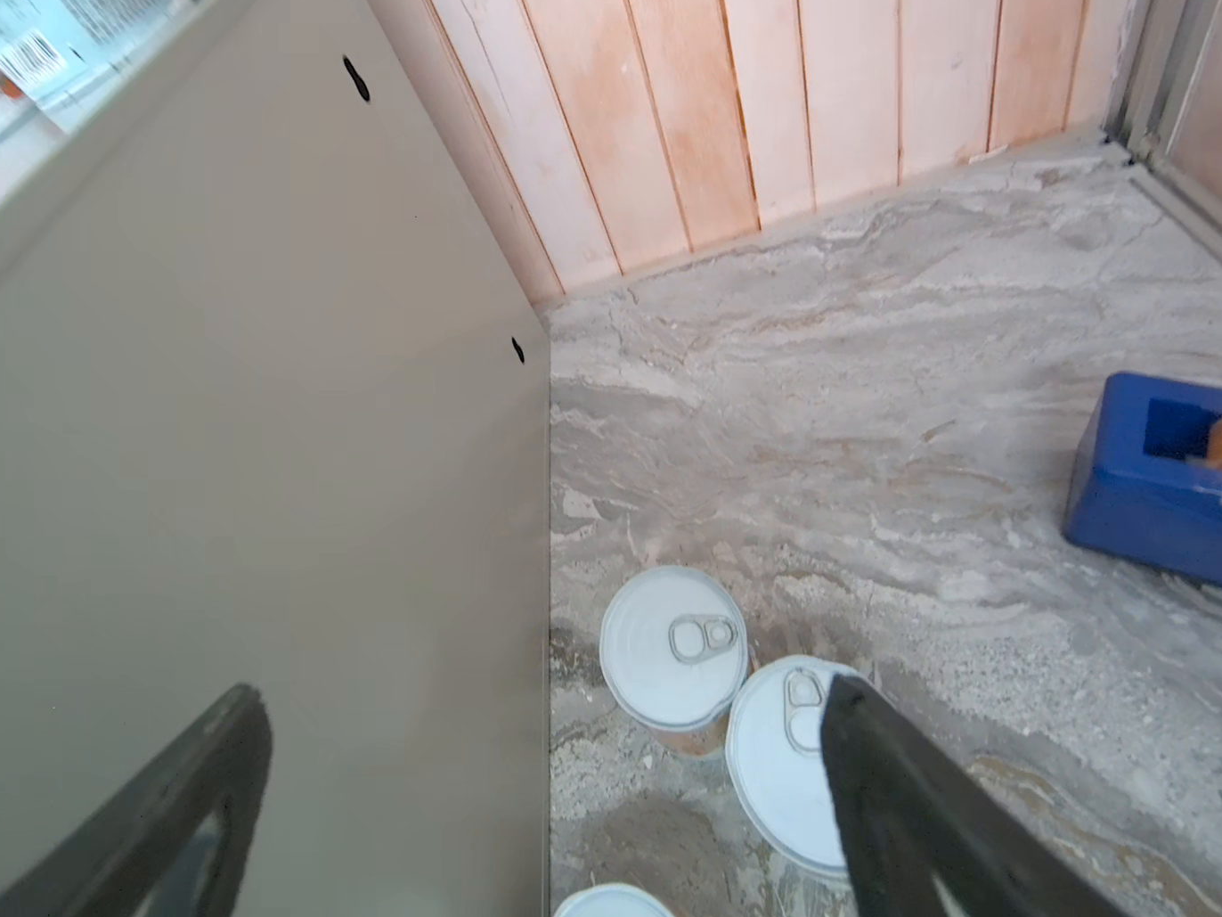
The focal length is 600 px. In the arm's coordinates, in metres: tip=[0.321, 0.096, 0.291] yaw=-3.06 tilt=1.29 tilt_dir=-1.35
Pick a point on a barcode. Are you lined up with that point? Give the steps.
Barcode: at (32, 61)
Spot straight below the gripper: (781, 913)
Gap right in the picture ≈ -0.154 m
Gap up in the picture ≈ 0.202 m
Picture right, in the arm's axes = (cos(yaw), sin(yaw)) = (cos(-3.06), sin(-3.06)) = (-0.997, -0.082)
Picture up, in the arm's axes = (-sin(yaw), cos(yaw)) = (0.082, -0.997)
Move = gap right × picture right + gap up × picture up = -0.154 × (-0.997, -0.082) + 0.202 × (0.082, -0.997) = (0.170, -0.189) m
Goal = tip + move = (0.321, 0.096) + (0.170, -0.189) = (0.491, -0.093) m
Distance to move = √(0.170² + (-0.189)²) = 0.254 m
Lined up (within 0.02 m)? 0.254 ≥ 0.02, so no
